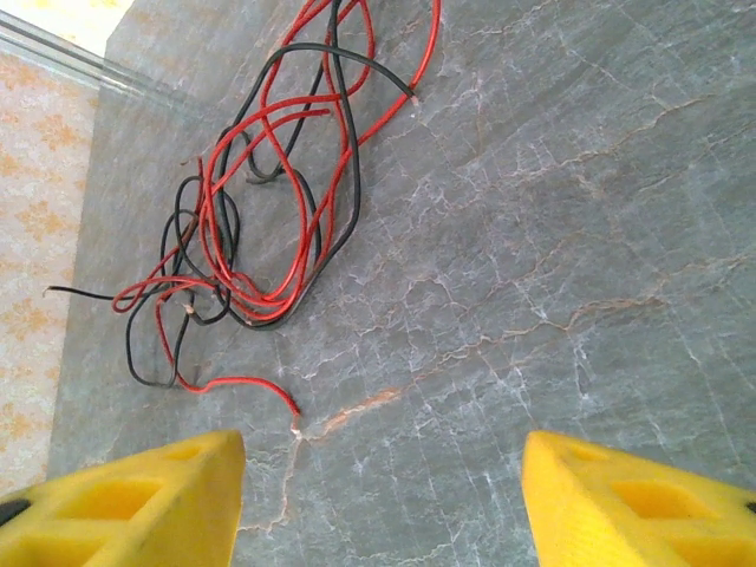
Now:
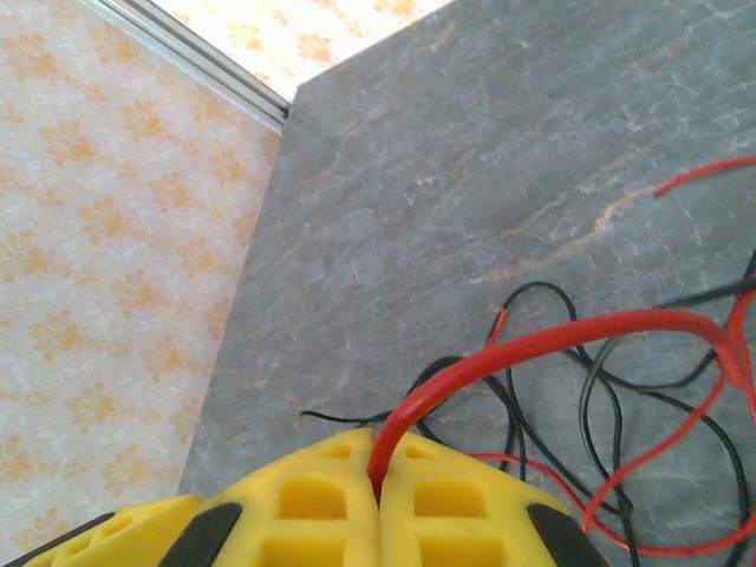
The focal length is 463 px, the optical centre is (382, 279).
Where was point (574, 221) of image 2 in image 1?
[253, 73]
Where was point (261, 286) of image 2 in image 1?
[92, 227]
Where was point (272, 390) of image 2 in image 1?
[101, 309]
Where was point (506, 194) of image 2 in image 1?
[219, 71]
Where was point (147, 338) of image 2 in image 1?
[1, 302]
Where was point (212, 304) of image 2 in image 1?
[68, 263]
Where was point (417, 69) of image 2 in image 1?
out of view
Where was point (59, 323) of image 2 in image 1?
out of view
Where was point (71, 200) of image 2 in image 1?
out of view
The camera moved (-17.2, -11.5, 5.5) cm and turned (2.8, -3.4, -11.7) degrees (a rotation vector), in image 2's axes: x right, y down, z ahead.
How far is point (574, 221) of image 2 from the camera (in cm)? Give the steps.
Match in image 1: (253, 73)
Lens distortion: small
Without the rotation = (253, 73) rotated by (-2.8, 3.4, 11.7) degrees = (325, 83)
Disparity in x = 325 - 574 = -249 px
Pixels from centre = 325 - 382 = -57 px
Depth = (focal length * move right - pixels from centre * move ahead) / disparity = (463 * (-17.2) - (-57) * 5.5) / (-249) = (-7963.6 - (-313.5)) / (-249) = -7650.1 / (-249) = 30.7 cm
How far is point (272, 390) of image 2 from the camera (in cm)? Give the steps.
Match in image 1: (101, 309)
Lens distortion: small
Without the rotation = (101, 309) rotated by (-2.8, 3.4, 11.7) degrees = (134, 277)
Disparity in x = 134 - 272 = -138 px
Pixels from centre = 134 - 382 = -248 px
Depth = (focal length * move right - pixels from centre * move ahead) / disparity = (463 * (-17.2) - (-248) * 5.5) / (-138) = (-7963.6 - (-1364)) / (-138) = -6599.6 / (-138) = 47.8 cm
